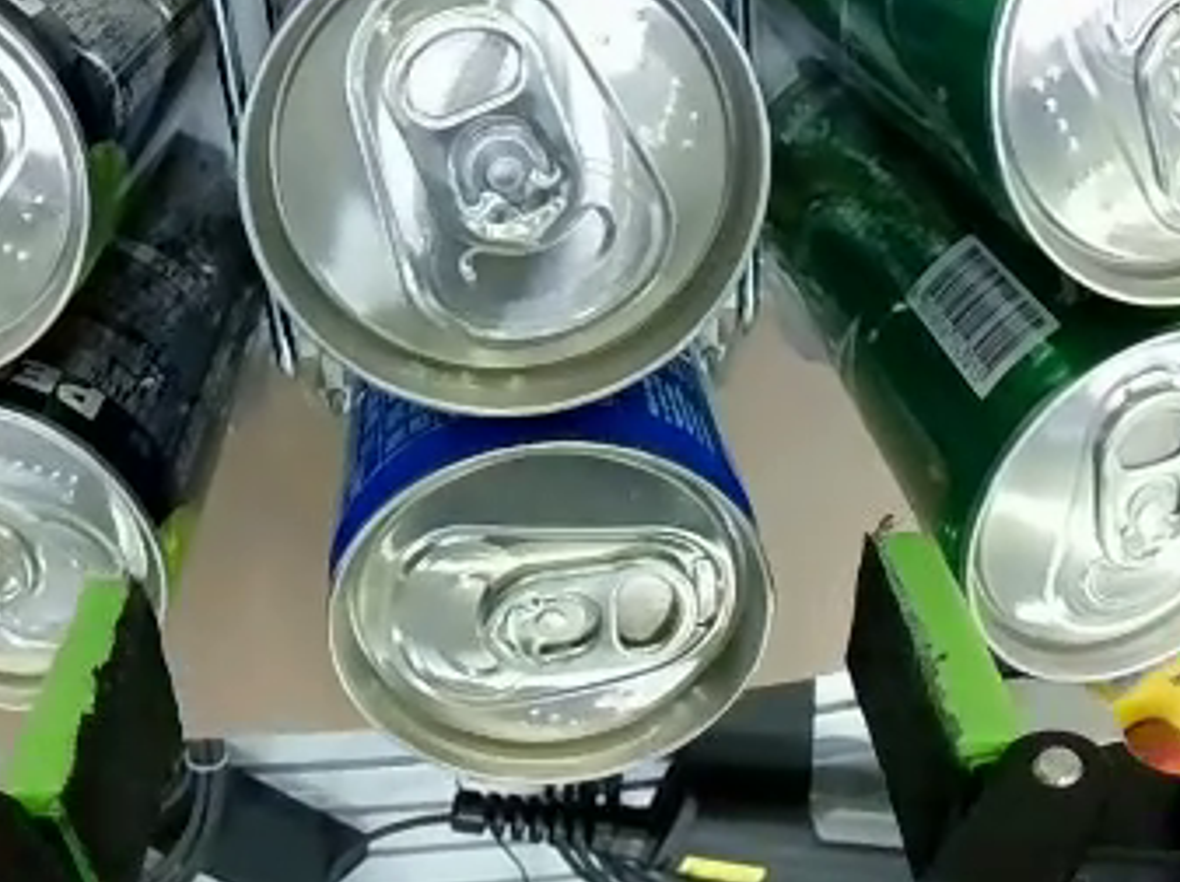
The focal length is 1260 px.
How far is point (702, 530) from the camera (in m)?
0.139
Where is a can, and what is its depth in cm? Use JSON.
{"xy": [547, 600], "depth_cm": 14.2}
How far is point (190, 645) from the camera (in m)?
0.327
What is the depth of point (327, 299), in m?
0.128
